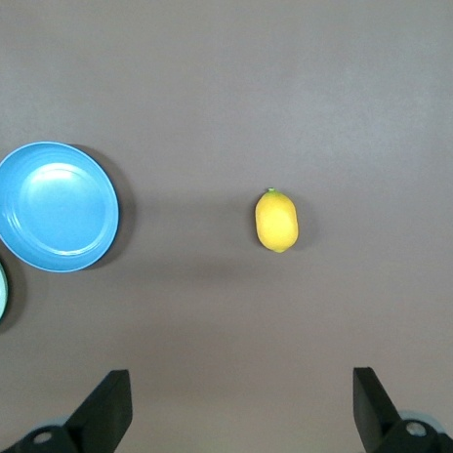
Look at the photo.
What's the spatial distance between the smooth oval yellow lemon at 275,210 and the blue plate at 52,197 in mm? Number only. 344
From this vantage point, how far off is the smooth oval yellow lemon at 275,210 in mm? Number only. 513
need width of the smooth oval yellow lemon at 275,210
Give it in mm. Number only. 56
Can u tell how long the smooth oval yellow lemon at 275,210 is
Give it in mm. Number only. 92
